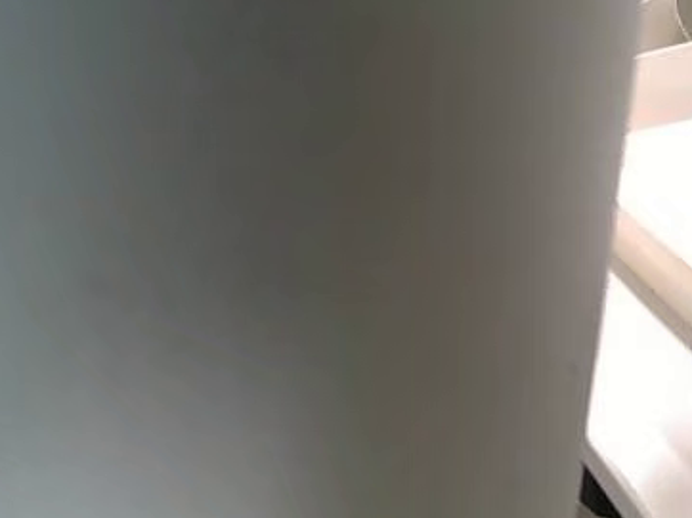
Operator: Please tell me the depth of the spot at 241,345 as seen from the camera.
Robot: The spot at 241,345 lies at roughly 4.9 cm from the camera.
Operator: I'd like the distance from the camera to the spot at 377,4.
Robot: From the lens, the spot at 377,4 is about 4.3 cm away.
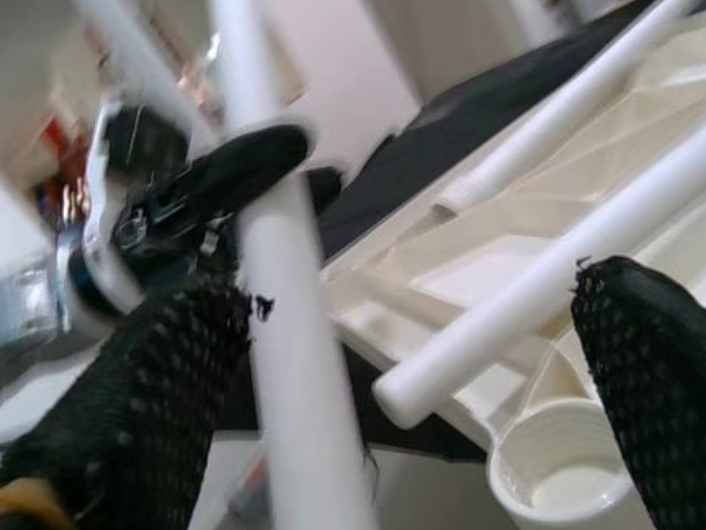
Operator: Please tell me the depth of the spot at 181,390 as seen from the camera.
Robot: The spot at 181,390 lies at roughly 7.6 cm from the camera.
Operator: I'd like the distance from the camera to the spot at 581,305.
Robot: From the lens, the spot at 581,305 is about 9.7 cm away.
